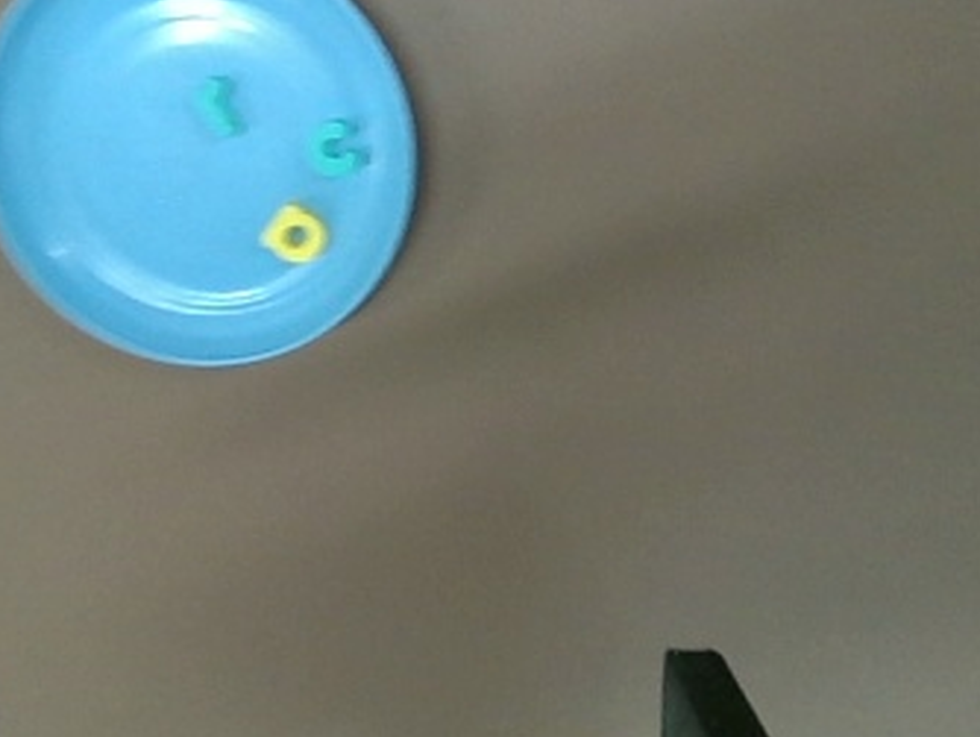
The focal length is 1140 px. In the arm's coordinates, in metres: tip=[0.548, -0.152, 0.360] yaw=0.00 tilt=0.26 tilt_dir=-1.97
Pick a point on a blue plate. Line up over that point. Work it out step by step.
Blue plate: pixel (195, 151)
Spot straight below the gripper: (459, 123)
Offset right in the image ≈ -0.121 m
Offset up in the image ≈ -0.013 m
Image right, in the arm's axes = (cos(yaw), sin(yaw)) = (cos(0.00), sin(0.00)) = (1.000, 0.000)
Image up, in the arm's axes = (-sin(yaw), cos(yaw)) = (0.000, 1.000)
Move = offset right × image right + offset up × image up = -0.121 × (1.000, 0.000) + (-0.013) × (0.000, 1.000) = (-0.121, -0.013) m
Goal = tip + move = (0.548, -0.152) + (-0.121, -0.013) = (0.427, -0.165) m
Length of the move = √((-0.121)² + (-0.013)²) = 0.122 m
Lined up before the move (within 0.02 m)? 0.122 ≥ 0.02, so no
